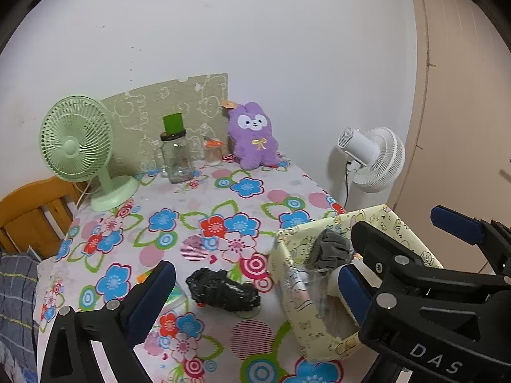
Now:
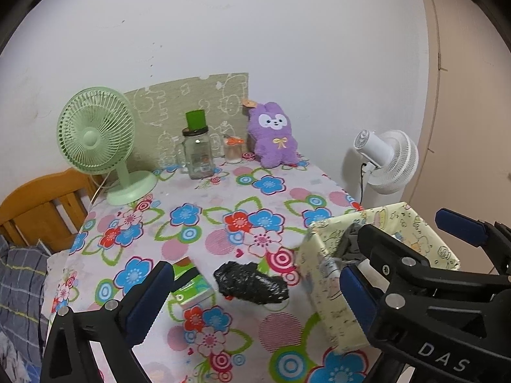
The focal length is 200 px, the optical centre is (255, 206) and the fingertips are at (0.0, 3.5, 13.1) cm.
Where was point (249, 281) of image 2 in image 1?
[219, 289]
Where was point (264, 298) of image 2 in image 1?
[234, 306]
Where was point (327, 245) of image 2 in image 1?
[297, 252]
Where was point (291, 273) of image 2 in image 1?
[264, 280]
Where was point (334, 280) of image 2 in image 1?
[298, 292]
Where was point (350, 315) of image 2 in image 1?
[313, 329]
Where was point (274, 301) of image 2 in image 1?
[245, 308]
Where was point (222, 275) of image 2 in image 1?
[193, 282]
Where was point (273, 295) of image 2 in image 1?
[243, 303]
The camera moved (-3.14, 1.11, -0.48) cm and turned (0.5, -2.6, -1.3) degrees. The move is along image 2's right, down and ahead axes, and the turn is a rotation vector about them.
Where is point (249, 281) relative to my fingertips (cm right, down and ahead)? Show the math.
Same point in image 1: (219, 289)
Lens distortion: too large to triangulate
Depth by eye ≈ 25.1 cm
Right of the camera ≈ -0.8 cm
Down from the camera ≈ 10.0 cm
From the fingertips = (right, down, depth) - fingertips = (-0.8, 10.0, 25.1) - (0.0, 3.5, 13.1) = (-0.8, 6.5, 12.0) cm
Would the fingertips close on that exact spot? no
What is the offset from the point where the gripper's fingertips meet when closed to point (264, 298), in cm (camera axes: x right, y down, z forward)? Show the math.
Same point in image 1: (234, 306)
Lens distortion: too large to triangulate
Depth by eye ≈ 24.8 cm
Right of the camera ≈ 1.1 cm
Down from the camera ≈ 12.4 cm
From the fingertips = (right, down, depth) - fingertips = (1.1, 12.4, 24.8) - (0.0, 3.5, 13.1) = (1.1, 8.9, 11.7) cm
Would the fingertips close on that exact spot? no
